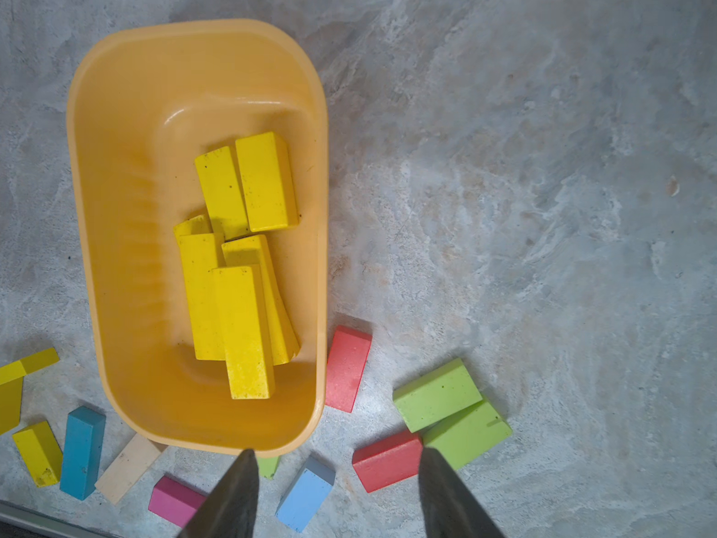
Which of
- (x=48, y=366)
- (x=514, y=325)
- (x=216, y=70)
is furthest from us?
(x=48, y=366)

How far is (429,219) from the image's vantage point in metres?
0.232

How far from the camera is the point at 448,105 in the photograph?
0.725 feet

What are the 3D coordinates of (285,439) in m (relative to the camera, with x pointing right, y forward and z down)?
(-0.050, 0.200, 0.107)

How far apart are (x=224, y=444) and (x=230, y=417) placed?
2.4 cm

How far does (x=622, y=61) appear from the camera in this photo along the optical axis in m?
0.211

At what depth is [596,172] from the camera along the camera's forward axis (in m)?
0.219

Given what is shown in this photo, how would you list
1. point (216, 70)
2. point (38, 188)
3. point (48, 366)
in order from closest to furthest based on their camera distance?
point (216, 70) → point (38, 188) → point (48, 366)

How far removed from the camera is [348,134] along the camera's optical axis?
0.752 feet

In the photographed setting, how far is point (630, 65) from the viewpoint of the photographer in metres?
0.211

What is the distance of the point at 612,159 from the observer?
217mm

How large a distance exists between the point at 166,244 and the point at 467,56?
0.863 feet

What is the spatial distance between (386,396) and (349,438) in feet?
0.166

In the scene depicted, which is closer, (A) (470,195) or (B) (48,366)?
(A) (470,195)

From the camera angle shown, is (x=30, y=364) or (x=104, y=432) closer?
(x=30, y=364)

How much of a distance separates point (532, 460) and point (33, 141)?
0.490m

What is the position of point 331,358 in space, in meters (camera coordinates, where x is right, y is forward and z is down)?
(-0.022, 0.238, 0.066)

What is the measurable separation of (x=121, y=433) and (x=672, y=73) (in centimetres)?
51.4

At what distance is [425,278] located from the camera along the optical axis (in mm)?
238

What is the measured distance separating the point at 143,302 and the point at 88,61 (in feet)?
0.496

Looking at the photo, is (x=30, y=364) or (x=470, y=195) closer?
(x=470, y=195)

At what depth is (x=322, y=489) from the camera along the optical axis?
10.07 inches

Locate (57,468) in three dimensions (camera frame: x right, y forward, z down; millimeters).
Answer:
(-310, 288, 191)
